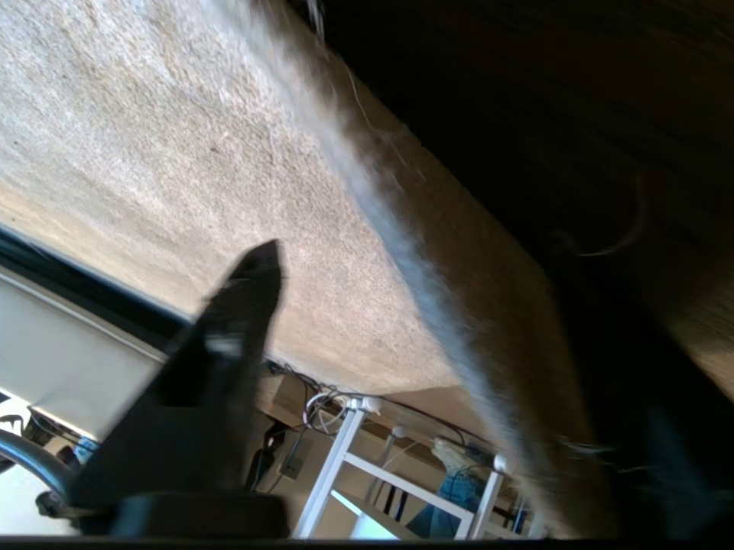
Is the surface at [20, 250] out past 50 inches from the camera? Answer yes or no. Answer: yes
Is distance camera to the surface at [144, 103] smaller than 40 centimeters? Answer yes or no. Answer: yes
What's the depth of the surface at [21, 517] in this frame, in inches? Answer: 69.4 inches
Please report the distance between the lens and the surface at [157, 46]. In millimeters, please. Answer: 199 millimeters
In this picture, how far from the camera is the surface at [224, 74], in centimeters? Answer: 19.9 centimeters
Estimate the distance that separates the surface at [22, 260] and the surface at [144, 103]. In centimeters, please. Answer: 178.5 centimeters
